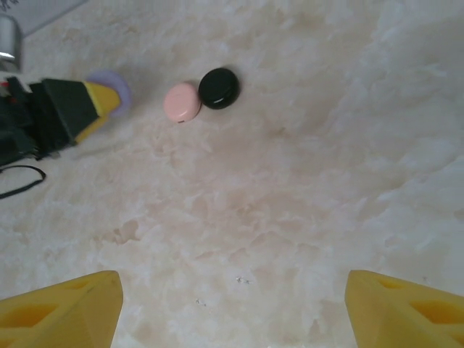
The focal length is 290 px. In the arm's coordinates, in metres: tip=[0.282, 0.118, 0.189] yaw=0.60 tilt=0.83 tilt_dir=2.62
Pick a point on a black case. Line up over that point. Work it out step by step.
Black case: pixel (219, 88)
Spot straight below the gripper: (321, 268)
Gap right in the image: about -0.090 m
Gap up in the image: about 0.191 m
Image right, in the arm's axes = (cos(yaw), sin(yaw)) = (cos(0.60), sin(0.60)) = (0.825, 0.565)
Image up, in the arm's axes = (-sin(yaw), cos(yaw)) = (-0.565, 0.825)
Move = gap right * image right + gap up * image up = -0.090 * (0.825, 0.565) + 0.191 * (-0.565, 0.825) = (-0.182, 0.107) m
Target = tip + move = (0.282, 0.118) + (-0.182, 0.107) = (0.100, 0.225) m
Length of the move = sqrt((-0.182)^2 + 0.107^2) = 0.211 m
Lined up before moving (within 0.02 m)? 0.211 >= 0.02, so no
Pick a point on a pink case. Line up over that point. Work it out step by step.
Pink case: pixel (182, 101)
Spot straight below the gripper: (321, 268)
Gap right in the image: about -0.139 m
Gap up in the image: about 0.187 m
Image right, in the arm's axes = (cos(yaw), sin(yaw)) = (cos(0.60), sin(0.60)) = (0.825, 0.565)
Image up, in the arm's axes = (-sin(yaw), cos(yaw)) = (-0.565, 0.825)
Move = gap right * image right + gap up * image up = -0.139 * (0.825, 0.565) + 0.187 * (-0.565, 0.825) = (-0.220, 0.076) m
Target = tip + move = (0.282, 0.118) + (-0.220, 0.076) = (0.062, 0.194) m
Length of the move = sqrt((-0.220)^2 + 0.076^2) = 0.233 m
Lined up before moving (within 0.02 m)? 0.233 >= 0.02, so no
